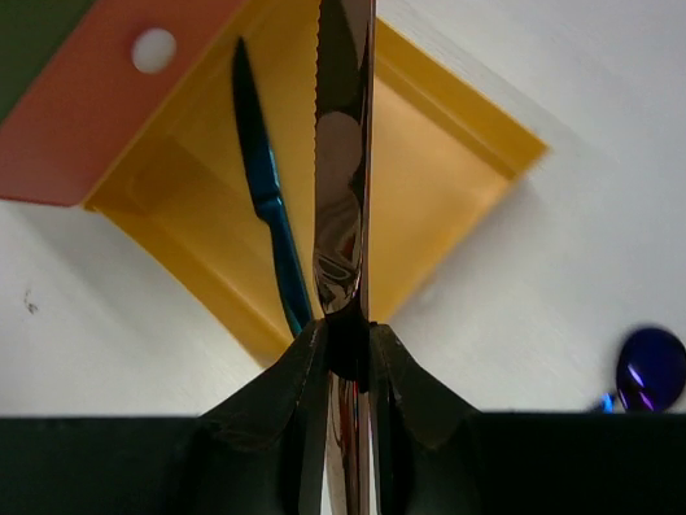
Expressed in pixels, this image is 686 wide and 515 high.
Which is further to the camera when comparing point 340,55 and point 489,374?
point 489,374

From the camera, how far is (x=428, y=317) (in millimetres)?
321

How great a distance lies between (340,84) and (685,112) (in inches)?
10.72

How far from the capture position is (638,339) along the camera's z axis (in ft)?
0.977

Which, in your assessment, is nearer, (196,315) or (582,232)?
(582,232)

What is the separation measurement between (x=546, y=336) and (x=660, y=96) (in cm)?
15.9

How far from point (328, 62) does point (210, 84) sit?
25.2 centimetres

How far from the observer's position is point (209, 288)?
33.7cm

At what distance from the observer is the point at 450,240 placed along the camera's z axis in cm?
32.1

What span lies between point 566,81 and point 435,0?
0.097 metres

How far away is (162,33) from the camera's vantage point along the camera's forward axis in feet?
0.790

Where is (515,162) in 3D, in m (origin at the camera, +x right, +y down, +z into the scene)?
(0.106, -0.058, 0.314)

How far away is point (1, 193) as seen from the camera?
23.1 cm

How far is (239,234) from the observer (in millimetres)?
344

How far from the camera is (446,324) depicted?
31.9cm

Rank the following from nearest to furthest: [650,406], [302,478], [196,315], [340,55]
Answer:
[302,478] < [340,55] < [650,406] < [196,315]

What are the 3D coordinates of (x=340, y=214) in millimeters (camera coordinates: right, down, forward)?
(-1, -11, 134)

